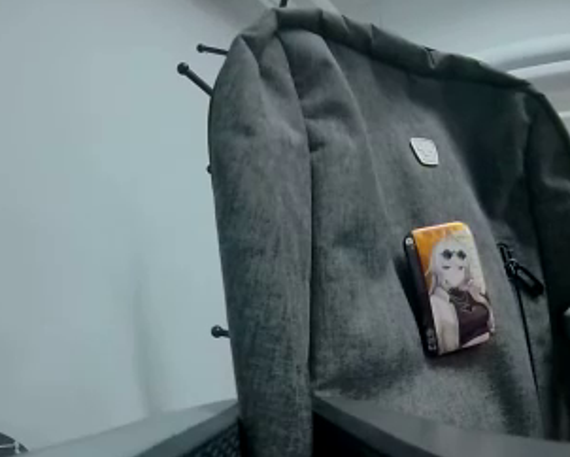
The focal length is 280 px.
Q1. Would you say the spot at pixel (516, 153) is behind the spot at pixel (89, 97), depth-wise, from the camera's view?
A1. no

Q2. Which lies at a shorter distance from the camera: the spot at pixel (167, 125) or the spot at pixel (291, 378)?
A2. spot at pixel (291, 378)

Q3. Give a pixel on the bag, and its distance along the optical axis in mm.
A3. (284, 346), 85 mm

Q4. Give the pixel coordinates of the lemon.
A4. not found

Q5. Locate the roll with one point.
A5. no roll visible

